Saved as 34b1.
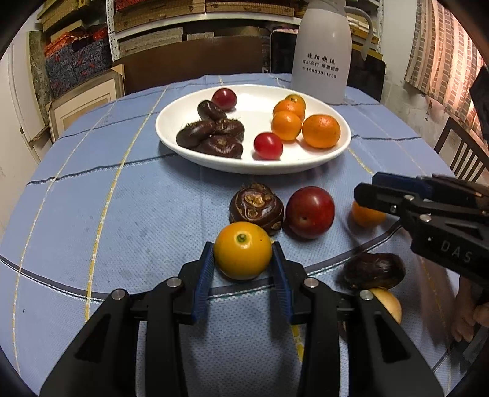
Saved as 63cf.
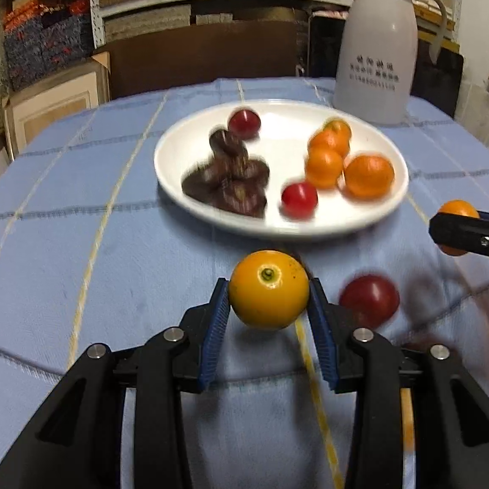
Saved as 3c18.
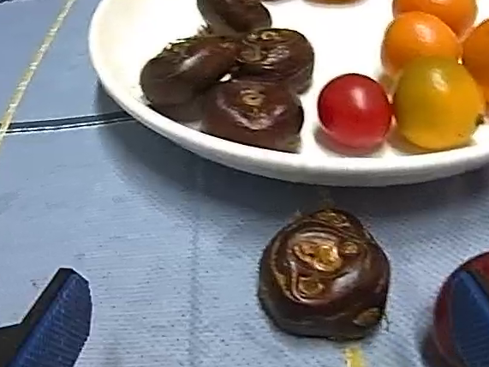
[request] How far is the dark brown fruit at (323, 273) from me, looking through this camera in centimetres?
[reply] 15.6
